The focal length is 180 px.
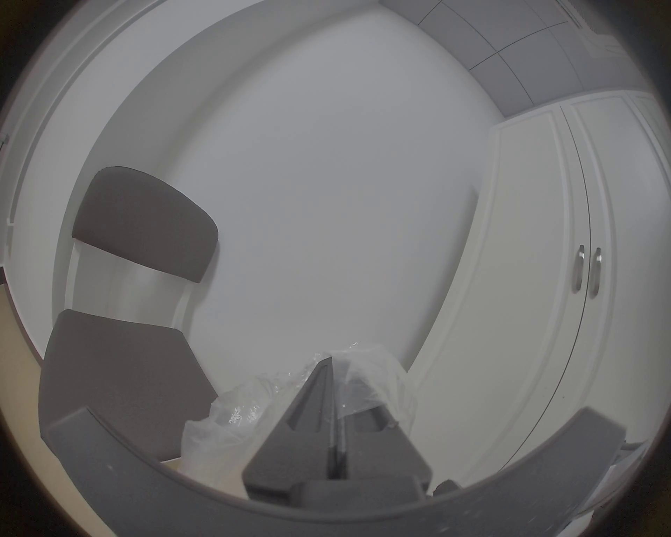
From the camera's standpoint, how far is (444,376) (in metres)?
0.410

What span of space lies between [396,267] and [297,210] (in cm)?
43.6

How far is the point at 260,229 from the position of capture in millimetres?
541

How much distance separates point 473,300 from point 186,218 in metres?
0.824

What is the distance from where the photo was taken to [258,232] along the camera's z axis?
0.540 meters

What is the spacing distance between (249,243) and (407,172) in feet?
2.239

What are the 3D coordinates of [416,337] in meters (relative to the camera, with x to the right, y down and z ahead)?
(0.393, 0.326, 0.800)

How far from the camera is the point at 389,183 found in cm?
66.0

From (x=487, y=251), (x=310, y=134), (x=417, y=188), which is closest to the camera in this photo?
(x=487, y=251)

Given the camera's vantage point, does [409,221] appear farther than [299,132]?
Yes

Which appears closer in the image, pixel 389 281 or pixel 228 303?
pixel 228 303

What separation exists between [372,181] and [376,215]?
13.2 centimetres

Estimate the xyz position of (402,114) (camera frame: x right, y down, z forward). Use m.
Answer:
(0.309, -0.722, 0.646)

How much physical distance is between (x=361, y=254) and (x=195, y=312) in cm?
61.8

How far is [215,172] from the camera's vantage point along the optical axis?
18.55 inches

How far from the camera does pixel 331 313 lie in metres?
0.650

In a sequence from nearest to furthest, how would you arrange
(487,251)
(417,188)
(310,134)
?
(487,251) → (310,134) → (417,188)

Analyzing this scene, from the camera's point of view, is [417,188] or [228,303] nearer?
[228,303]

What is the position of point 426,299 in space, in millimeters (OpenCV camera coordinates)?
(423, 137, 784)

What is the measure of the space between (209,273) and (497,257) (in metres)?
0.889

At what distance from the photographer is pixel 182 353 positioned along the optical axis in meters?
0.354

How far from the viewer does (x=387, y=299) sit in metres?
0.715

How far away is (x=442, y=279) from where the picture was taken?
0.803 meters
